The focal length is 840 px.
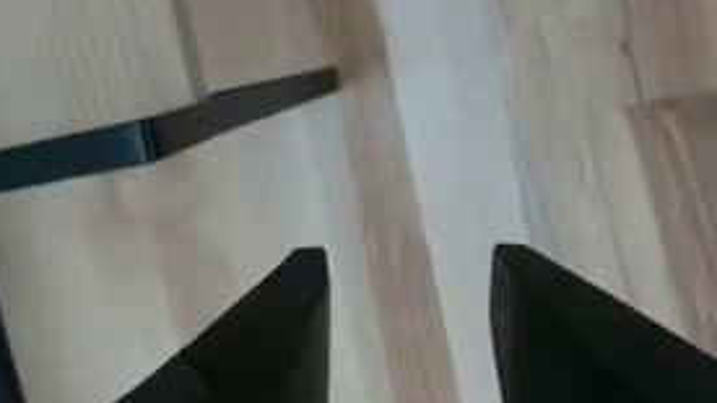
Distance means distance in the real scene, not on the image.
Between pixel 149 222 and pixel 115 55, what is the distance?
0.599 feet

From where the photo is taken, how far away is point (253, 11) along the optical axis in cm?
36.9

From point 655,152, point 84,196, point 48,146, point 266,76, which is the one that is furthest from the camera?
point 84,196

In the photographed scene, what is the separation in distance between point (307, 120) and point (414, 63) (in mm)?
54

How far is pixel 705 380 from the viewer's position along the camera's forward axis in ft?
0.23

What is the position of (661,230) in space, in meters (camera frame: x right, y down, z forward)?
(0.125, 0.011, 0.355)

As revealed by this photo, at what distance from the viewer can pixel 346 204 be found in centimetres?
38.0

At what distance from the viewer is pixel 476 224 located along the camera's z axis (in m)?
0.37

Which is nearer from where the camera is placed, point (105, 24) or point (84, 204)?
point (105, 24)

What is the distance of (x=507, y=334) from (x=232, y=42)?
11.77 inches

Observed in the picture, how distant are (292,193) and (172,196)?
0.06 m

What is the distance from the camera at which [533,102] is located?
0.35 meters

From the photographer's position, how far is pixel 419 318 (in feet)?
1.26

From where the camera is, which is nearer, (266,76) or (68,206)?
(266,76)

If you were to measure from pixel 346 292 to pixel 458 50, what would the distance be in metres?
0.12

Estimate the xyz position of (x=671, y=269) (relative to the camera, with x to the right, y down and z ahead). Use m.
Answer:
(0.130, 0.028, 0.357)

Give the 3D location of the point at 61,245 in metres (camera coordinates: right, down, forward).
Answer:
(-0.148, 0.022, 0.415)

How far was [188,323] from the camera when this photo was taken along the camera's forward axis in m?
0.41

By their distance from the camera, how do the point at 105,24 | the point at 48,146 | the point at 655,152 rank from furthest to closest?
1. the point at 655,152
2. the point at 105,24
3. the point at 48,146

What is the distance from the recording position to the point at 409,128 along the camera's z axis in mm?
367

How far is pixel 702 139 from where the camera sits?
34.3 cm

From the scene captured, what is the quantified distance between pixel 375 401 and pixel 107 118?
0.708 ft

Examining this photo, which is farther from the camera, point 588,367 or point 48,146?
point 48,146
